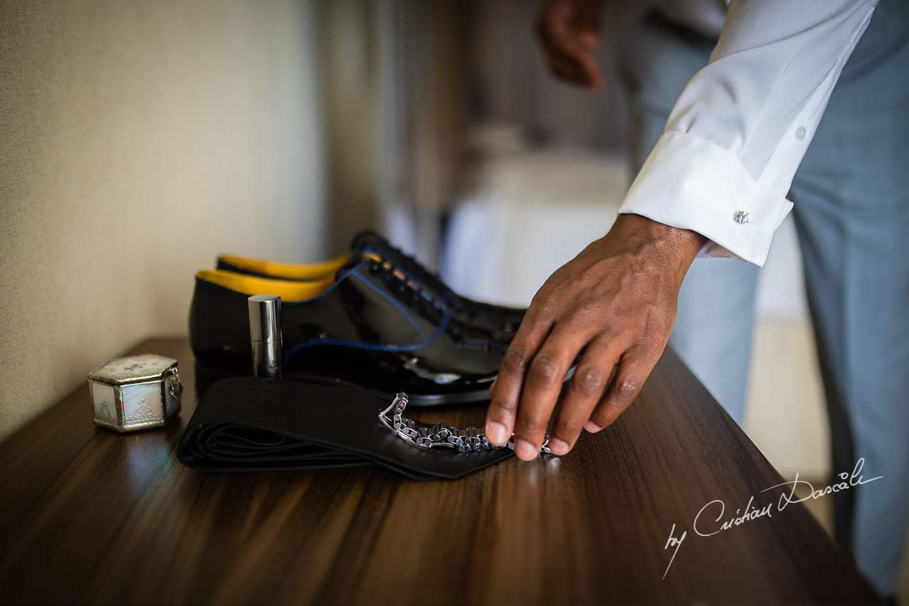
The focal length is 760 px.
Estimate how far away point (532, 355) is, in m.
0.424
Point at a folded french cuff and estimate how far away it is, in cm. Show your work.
Location: (706, 196)
Edges: (644, 163), (771, 233)
Span in pixels = √((771 - 644)² + (233 - 163)²) = 145 px
Actual span ≈ 9.7 cm
Distance = focal length × actual span / span in pixels = 760 × 9.7 / 145 = 50.8 cm
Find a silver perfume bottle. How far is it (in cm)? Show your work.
Location: (265, 334)
Edges: (264, 294), (267, 376)
Span in pixels = √((267 - 264)² + (376 - 294)²) = 82 px
Actual span ≈ 5.4 cm
Distance = focal length × actual span / span in pixels = 760 × 5.4 / 82 = 50.0 cm
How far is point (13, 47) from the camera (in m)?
0.477
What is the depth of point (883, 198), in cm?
76.7
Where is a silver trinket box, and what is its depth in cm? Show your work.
Location: (135, 392)
Edges: (92, 402), (179, 382)
Span in pixels = √((179 - 92)² + (402 - 382)²) = 89 px
Actual span ≈ 5.7 cm
Distance = focal length × actual span / span in pixels = 760 × 5.7 / 89 = 48.7 cm
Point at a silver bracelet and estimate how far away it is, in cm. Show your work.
Location: (439, 431)
Edges: (379, 418), (547, 452)
Span in pixels = √((547 - 379)² + (452 - 418)²) = 171 px
Actual span ≈ 10.2 cm
Distance = focal length × actual span / span in pixels = 760 × 10.2 / 171 = 45.3 cm
